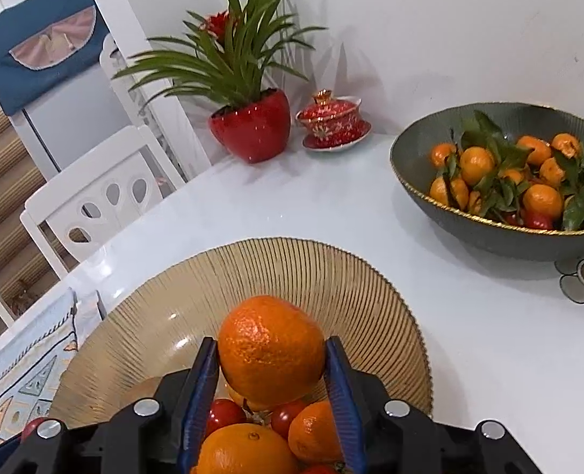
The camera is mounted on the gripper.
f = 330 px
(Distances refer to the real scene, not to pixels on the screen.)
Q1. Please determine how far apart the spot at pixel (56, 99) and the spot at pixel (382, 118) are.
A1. 40.9 inches

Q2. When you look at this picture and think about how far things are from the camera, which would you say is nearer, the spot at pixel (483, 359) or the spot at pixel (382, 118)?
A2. The spot at pixel (483, 359)

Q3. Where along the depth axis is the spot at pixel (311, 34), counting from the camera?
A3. 20.4 inches

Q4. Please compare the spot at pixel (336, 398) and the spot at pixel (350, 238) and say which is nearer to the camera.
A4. The spot at pixel (336, 398)

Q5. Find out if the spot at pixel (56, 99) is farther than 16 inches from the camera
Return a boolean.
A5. True

